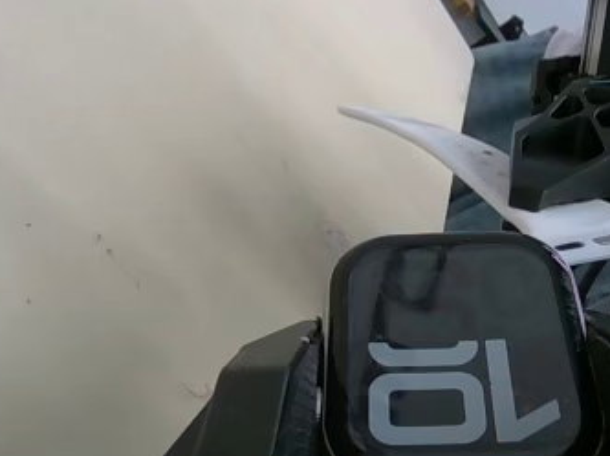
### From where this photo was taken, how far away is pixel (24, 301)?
0.167 metres.

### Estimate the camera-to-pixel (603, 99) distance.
0.136 metres.

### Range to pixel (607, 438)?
0.082 metres.

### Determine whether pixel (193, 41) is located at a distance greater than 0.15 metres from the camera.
Yes.

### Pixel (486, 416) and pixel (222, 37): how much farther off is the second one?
0.206 metres.

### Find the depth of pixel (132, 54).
0.242 metres.

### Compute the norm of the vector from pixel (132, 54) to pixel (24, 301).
0.103 metres.

